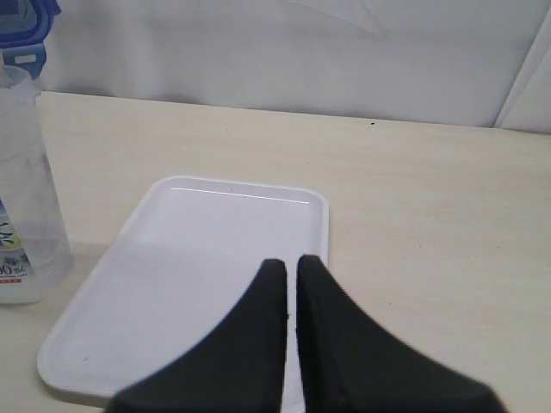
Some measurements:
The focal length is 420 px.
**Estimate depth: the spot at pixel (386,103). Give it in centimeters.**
Approximately 68.0cm.

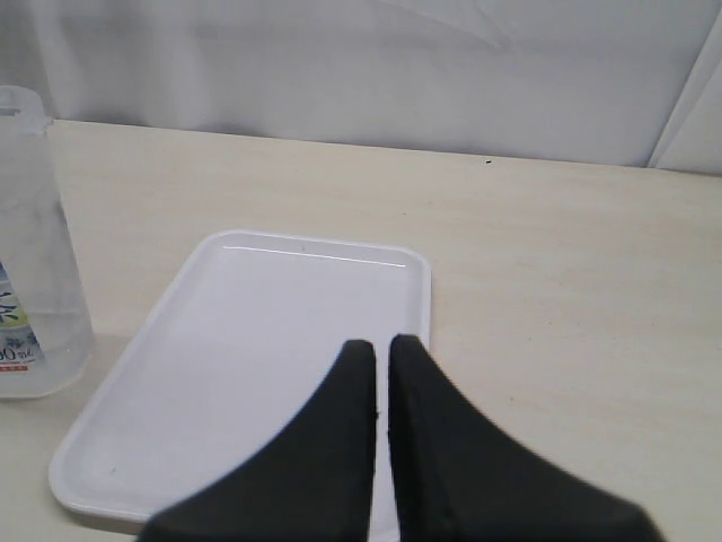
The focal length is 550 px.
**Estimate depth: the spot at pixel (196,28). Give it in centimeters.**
Approximately 64.7cm.

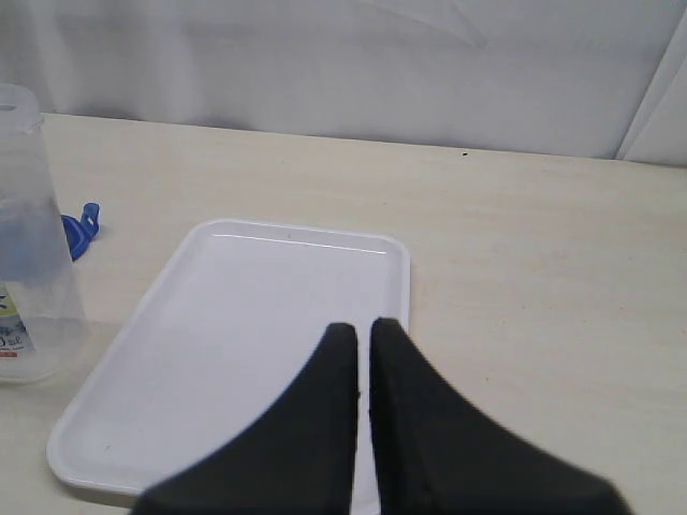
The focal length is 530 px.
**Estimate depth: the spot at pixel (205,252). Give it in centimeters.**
Approximately 48.2cm.

